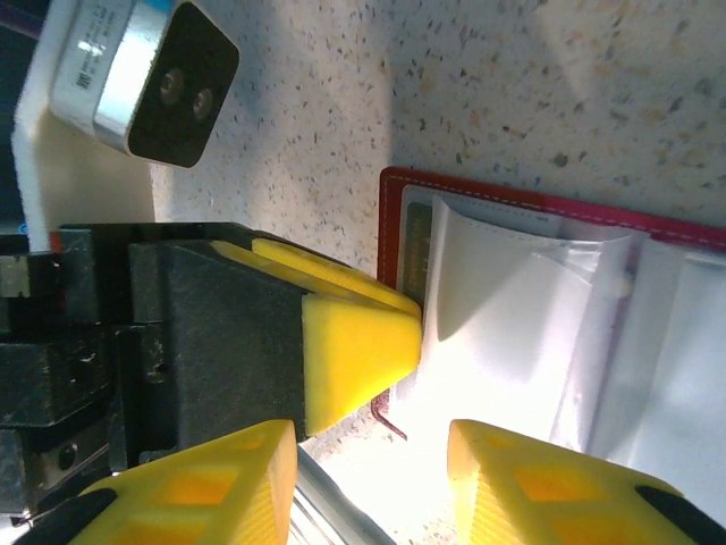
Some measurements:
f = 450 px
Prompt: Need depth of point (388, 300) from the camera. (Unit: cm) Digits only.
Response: 14.1

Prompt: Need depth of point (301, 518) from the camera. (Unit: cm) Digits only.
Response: 30.8

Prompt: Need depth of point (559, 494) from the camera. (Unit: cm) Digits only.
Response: 7.1

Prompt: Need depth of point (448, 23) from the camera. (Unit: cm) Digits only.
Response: 12.1

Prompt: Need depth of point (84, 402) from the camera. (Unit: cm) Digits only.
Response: 10.4

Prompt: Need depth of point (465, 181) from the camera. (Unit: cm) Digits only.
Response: 12.9

